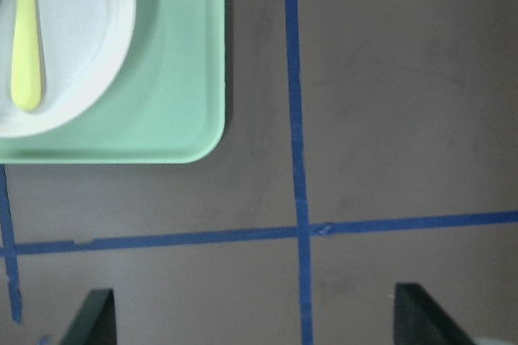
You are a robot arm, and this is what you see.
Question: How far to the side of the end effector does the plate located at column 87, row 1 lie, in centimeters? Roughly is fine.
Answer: Centering the tool tip on the plate located at column 87, row 1 calls for a sideways translation of 11 centimeters left.

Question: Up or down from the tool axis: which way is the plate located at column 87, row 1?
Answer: In the gripper's own frame, the vertical direction toward the plate located at column 87, row 1 is up.

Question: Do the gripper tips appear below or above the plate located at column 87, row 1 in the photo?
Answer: The gripper tips appear below the plate located at column 87, row 1 in the photo.

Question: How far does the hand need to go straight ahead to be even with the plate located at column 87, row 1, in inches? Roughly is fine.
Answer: To be level with the plate located at column 87, row 1, the gripper must still advance 8 inches.

